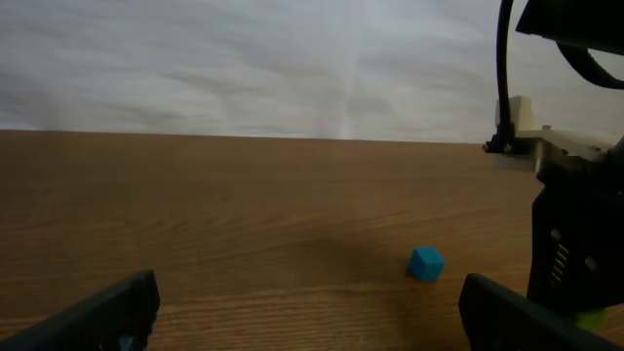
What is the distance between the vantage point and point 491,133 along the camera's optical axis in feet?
2.531

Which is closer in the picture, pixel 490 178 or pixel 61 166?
pixel 61 166

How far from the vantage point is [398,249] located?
0.395 metres

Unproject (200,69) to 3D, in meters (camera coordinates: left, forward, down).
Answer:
(0.185, 0.557, -0.188)

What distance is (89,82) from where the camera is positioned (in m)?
0.527

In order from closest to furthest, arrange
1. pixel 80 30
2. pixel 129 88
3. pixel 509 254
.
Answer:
1. pixel 509 254
2. pixel 80 30
3. pixel 129 88

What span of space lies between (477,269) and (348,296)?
17.5cm

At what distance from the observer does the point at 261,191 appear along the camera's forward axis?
46.8 cm

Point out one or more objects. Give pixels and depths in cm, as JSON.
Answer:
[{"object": "lone blue cube", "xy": [426, 263], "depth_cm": 34.1}]

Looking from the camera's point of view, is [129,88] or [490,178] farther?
[490,178]

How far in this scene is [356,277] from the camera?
34.4 cm

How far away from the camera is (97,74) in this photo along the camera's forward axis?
1.717 feet

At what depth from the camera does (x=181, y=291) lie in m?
0.299

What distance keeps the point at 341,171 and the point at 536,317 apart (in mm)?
493

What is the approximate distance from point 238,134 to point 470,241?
17.63 inches

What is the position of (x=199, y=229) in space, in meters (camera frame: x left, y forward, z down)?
(0.127, 0.378, 0.064)

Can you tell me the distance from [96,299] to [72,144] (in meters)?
0.556

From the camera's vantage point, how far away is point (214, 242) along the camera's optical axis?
0.363m
